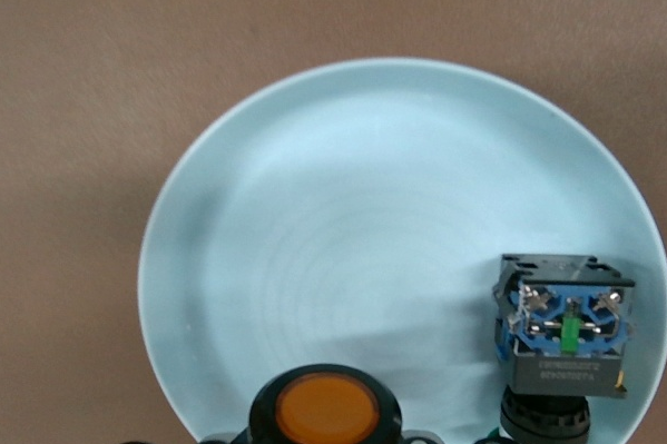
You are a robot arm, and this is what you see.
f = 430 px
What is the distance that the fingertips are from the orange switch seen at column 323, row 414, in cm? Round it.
Distance is 6 cm.

